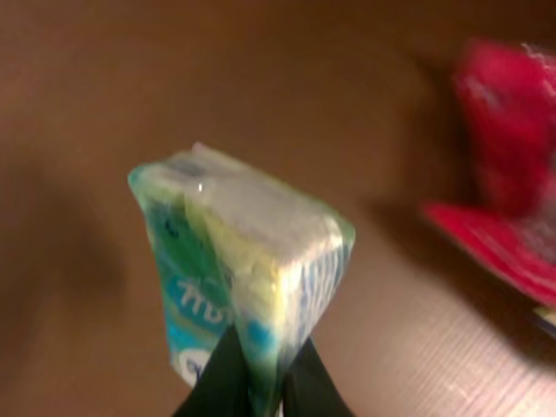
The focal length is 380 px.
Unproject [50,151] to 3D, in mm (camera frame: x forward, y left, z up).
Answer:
(208, 130, 33)

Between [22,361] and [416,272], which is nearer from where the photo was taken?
[22,361]

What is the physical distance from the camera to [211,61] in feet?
0.766

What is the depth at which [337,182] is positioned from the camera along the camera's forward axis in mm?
227

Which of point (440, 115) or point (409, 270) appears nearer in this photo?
point (409, 270)

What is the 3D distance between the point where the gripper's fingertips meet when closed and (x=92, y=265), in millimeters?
142

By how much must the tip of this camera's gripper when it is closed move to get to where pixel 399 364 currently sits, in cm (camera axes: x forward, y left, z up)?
(11.5, -7.1, -5.1)

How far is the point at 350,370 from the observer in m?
0.205

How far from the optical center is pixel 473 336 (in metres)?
0.218

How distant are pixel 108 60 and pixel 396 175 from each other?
7.49 inches

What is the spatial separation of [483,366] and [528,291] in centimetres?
5.7

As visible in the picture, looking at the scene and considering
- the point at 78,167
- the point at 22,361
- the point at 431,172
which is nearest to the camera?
the point at 22,361

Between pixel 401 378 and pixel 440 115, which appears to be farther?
pixel 440 115

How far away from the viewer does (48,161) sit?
0.680 feet

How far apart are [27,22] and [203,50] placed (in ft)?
0.357

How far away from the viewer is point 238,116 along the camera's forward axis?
0.228m

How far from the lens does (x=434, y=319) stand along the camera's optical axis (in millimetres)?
217

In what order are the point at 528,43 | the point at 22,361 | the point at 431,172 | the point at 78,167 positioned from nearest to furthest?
the point at 22,361 < the point at 78,167 < the point at 431,172 < the point at 528,43

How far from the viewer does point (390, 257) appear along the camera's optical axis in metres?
0.222

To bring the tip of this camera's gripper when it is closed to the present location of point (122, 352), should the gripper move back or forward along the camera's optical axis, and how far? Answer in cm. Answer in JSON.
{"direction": "forward", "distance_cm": 9.7}

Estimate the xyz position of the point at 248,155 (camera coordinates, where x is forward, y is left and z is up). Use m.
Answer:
(0.224, 0.018, 0.031)

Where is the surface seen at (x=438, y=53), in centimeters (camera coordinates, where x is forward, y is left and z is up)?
(25.6, -10.8, 10.5)

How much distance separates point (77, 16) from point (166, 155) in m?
0.109

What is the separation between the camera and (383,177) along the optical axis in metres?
0.232

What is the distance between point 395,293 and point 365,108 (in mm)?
115

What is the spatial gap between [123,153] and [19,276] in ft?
0.281

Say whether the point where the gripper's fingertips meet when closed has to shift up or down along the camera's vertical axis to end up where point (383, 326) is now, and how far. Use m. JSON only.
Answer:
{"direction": "down", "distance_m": 0.031}
